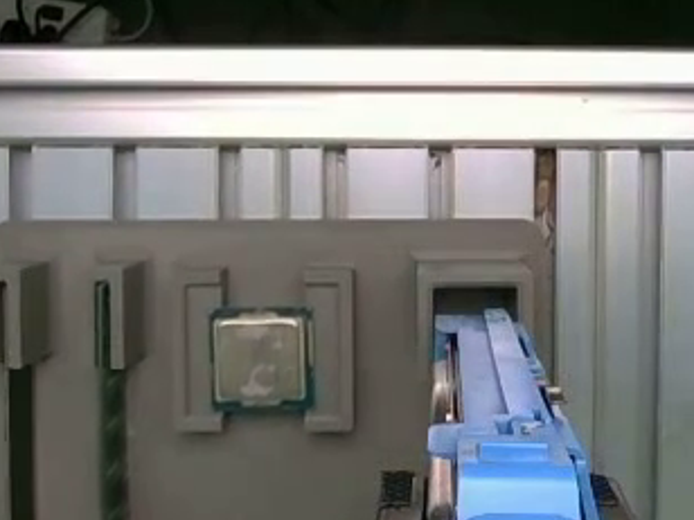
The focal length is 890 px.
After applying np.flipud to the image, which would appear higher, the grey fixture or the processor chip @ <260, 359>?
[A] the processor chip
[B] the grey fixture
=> A
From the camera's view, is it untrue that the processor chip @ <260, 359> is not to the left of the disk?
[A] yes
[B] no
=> A
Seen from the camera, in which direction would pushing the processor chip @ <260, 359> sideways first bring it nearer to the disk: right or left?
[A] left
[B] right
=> B
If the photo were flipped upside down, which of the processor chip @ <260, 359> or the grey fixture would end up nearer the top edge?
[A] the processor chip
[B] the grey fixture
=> A
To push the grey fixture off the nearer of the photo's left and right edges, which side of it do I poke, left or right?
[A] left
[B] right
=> B
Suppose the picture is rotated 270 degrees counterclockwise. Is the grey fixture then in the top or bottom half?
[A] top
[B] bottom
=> A
